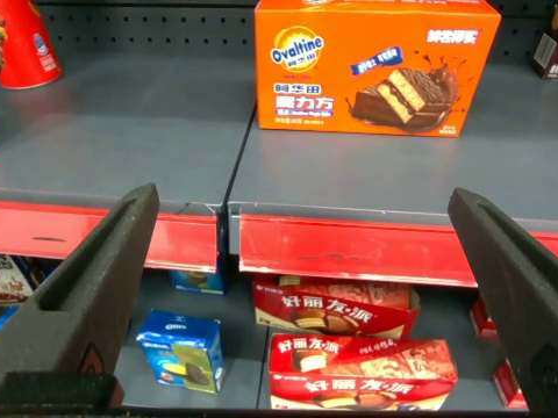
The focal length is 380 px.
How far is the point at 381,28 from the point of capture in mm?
263

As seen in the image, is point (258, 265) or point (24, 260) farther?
point (24, 260)

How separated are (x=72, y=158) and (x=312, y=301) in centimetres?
37.0

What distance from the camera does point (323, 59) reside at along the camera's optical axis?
281mm

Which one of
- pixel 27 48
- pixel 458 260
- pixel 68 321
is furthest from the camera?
pixel 27 48

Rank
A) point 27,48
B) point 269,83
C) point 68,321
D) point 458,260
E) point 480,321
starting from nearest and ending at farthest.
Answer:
point 68,321
point 458,260
point 269,83
point 27,48
point 480,321

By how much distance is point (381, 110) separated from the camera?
30.3cm

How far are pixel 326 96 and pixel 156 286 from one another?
1.640 ft

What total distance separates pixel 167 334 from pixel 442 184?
363 millimetres

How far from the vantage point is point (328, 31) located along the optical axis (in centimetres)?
26.7

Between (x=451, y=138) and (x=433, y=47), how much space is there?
8.1 cm

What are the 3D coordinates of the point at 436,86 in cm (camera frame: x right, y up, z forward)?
(11.9, 9.2, 28.6)

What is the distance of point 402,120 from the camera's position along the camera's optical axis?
307 millimetres

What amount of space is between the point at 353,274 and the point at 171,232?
0.126 m

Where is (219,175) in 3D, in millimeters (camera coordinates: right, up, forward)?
(-44, 25, 283)

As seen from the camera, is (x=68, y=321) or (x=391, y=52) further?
(x=391, y=52)

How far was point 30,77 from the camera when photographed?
401 mm

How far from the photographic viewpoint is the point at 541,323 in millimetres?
78

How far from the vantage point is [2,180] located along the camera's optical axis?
28.1 centimetres

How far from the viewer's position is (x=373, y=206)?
0.252 meters

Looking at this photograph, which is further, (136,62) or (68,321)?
(136,62)

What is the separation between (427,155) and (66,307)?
0.278 m

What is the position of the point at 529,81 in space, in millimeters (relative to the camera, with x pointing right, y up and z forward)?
(262, 133, 396)
